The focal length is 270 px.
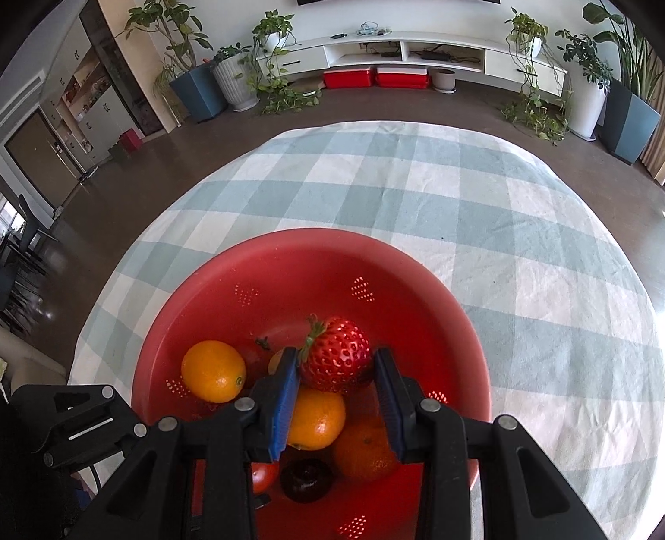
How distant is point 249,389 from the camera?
138 millimetres

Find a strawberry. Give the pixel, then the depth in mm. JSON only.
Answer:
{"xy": [337, 356], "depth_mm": 101}

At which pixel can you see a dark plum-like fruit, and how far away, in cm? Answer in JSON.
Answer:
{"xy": [307, 478], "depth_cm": 10.6}

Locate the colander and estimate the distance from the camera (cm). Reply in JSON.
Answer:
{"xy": [292, 265], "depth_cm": 16.1}

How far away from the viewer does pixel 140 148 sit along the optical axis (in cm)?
234.3

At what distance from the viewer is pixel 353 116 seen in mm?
1328

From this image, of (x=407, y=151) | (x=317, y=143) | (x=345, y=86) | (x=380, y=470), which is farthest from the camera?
(x=345, y=86)

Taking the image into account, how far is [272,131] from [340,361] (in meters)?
1.649

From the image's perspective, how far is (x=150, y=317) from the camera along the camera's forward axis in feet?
0.707

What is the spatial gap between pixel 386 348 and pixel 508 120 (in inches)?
65.78

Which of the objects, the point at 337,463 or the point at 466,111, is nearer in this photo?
the point at 337,463

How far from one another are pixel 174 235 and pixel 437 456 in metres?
0.321

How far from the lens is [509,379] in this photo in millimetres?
131

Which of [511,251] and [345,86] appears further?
[345,86]

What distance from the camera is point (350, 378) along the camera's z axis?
0.335ft

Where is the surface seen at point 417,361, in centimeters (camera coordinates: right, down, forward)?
(4.6, 4.9, 13.1)

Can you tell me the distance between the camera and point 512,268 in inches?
6.79

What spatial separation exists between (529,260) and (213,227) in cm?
30.5

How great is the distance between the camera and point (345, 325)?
0.110 m

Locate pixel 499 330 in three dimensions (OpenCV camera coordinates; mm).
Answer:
(114, 39, 151)
